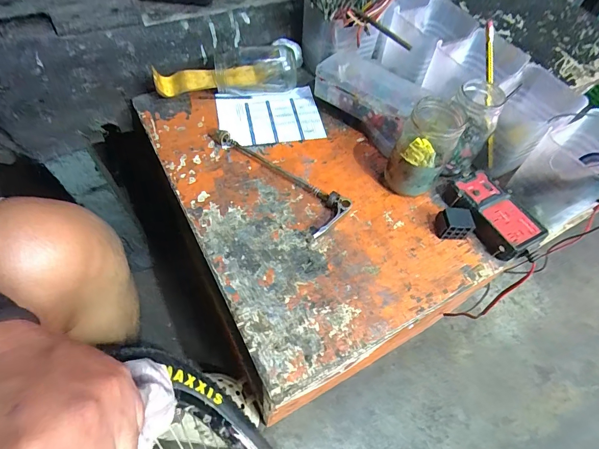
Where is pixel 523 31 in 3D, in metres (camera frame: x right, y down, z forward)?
(0.399, -0.343, 0.627)

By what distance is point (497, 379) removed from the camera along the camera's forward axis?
2.579 ft

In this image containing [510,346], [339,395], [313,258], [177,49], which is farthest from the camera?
[510,346]

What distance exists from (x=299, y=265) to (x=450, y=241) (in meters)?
0.176

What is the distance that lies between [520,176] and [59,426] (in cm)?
48.5

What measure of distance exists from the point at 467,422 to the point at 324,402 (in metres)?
0.301

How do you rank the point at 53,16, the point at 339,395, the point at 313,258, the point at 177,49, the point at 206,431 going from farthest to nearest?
the point at 339,395 > the point at 206,431 > the point at 177,49 > the point at 53,16 > the point at 313,258

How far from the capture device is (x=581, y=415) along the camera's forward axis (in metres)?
0.758

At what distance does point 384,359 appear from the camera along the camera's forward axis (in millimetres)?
795

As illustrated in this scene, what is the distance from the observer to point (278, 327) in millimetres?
335

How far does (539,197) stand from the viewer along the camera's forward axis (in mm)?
408

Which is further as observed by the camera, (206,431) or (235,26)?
(206,431)

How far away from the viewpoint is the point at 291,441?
2.276 feet

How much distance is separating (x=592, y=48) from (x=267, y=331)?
747 mm

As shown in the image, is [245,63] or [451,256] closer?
[451,256]

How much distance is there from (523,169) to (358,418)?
1.882 feet

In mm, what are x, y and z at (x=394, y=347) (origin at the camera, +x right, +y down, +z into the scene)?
(219, 285, 813)

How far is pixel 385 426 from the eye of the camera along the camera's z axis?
2.368 ft

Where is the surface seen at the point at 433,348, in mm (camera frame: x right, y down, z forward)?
(308, 285, 811)

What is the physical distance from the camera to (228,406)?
0.588 m

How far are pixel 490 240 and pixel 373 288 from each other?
149mm

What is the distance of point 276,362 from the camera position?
1.037ft

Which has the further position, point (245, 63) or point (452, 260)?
point (245, 63)
